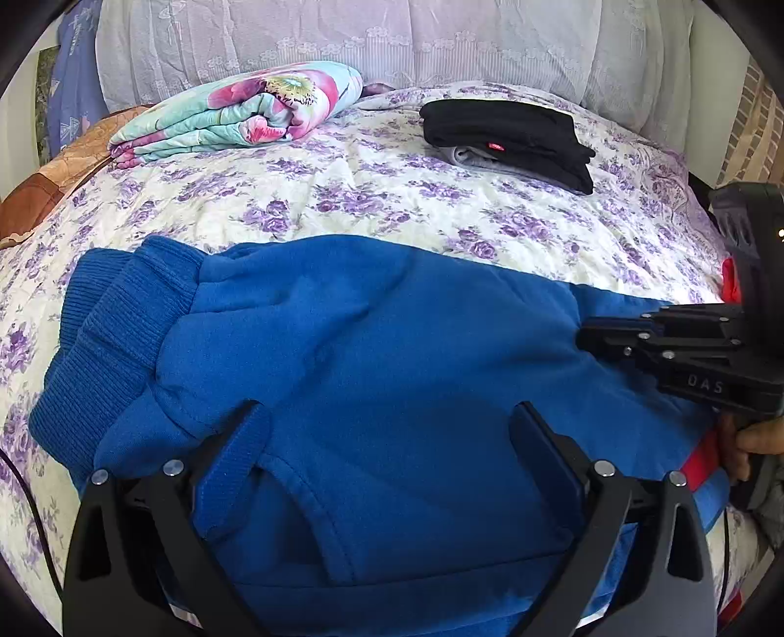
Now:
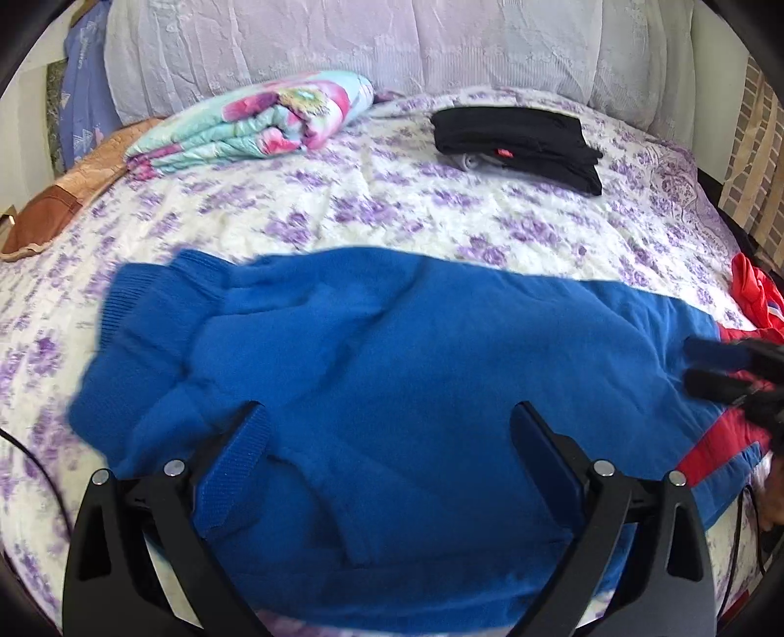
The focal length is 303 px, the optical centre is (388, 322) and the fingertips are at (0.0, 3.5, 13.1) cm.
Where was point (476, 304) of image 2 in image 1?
[467, 300]
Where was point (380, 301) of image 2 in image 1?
[366, 296]
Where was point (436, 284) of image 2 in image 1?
[426, 278]
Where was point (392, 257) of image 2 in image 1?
[378, 247]
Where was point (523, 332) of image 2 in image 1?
[517, 331]
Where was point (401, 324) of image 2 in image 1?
[388, 321]
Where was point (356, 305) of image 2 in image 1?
[341, 300]
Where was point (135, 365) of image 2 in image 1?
[99, 367]
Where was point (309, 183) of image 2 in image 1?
[292, 172]
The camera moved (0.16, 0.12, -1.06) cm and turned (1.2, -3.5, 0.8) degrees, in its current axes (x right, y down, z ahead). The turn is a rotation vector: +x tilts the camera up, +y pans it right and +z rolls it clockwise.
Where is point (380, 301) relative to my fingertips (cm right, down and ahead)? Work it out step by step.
In image 1: (366, 296)
Lens distortion: small
Corrected for the turn = (366, 296) rotated by (-1.2, 3.5, -0.8) degrees = (384, 303)
Parallax in x = 384 − 380 = 4 px, too small to triangulate
Depth ≈ 14.3 cm
Right of the camera = (x − centre x) × depth / focal length = (380 − 388) × 14.3 / 303 = -0.4 cm
Down from the camera = (y − centre y) × depth / focal length = (301 − 322) × 14.3 / 303 = -1.0 cm
From the fingertips = (right, down, depth) − fingertips = (-0.4, -1.0, 14.3) − (0.0, 3.5, 13.1) = (-0.4, -4.5, 1.2) cm
If I closed now, would that point be between the fingertips? no
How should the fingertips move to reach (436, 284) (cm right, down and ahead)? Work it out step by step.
In image 1: (426, 278)
Lens distortion: small
Corrected for the turn = (426, 278) rotated by (-1.2, 3.5, -0.8) degrees = (444, 283)
Parallax in x = 444 − 436 = 8 px, too small to triangulate
Depth ≈ 15.2 cm
Right of the camera = (x − centre x) × depth / focal length = (436 − 388) × 15.2 / 303 = 2.4 cm
Down from the camera = (y − centre y) × depth / focal length = (284 − 322) × 15.2 / 303 = -1.9 cm
From the fingertips = (right, down, depth) − fingertips = (2.4, -1.9, 15.2) − (0.0, 3.5, 13.1) = (2.4, -5.4, 2.1) cm
If I closed now, would that point be between the fingertips? no
